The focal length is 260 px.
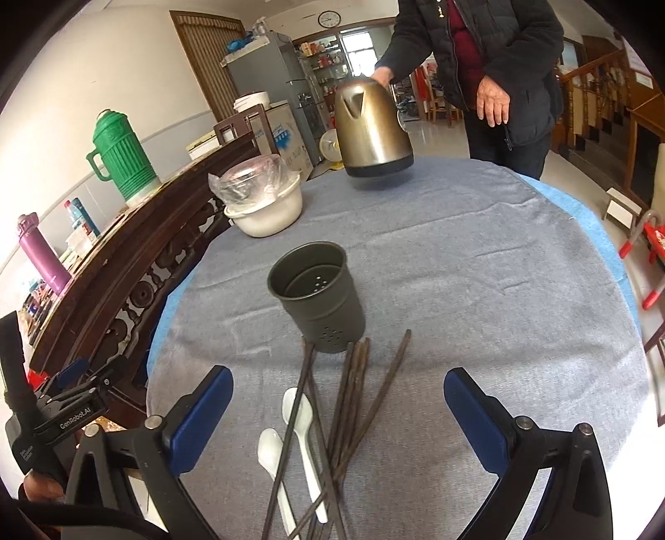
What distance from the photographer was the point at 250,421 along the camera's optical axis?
0.251 metres

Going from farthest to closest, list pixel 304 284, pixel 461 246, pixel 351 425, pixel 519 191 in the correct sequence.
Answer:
pixel 519 191
pixel 461 246
pixel 304 284
pixel 351 425

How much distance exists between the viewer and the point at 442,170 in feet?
1.748

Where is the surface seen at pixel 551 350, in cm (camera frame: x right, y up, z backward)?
(23.1, -6.2, -19.7)

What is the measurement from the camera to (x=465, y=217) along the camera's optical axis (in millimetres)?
386

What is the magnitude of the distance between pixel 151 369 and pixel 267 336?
9.94 inches

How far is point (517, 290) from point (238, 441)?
378mm

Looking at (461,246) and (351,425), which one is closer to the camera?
(351,425)

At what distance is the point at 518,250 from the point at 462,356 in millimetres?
198

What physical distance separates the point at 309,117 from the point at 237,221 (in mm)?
2670

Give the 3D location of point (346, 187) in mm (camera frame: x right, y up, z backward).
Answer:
(26, 260, -589)

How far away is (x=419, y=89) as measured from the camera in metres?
2.984

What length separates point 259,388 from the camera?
279 mm

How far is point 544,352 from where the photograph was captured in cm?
20.0

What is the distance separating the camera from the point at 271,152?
141.3 centimetres

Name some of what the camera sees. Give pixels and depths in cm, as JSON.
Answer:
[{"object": "holder", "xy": [318, 297], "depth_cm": 22.1}]

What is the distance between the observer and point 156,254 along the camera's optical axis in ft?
1.516

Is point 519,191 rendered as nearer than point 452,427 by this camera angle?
No
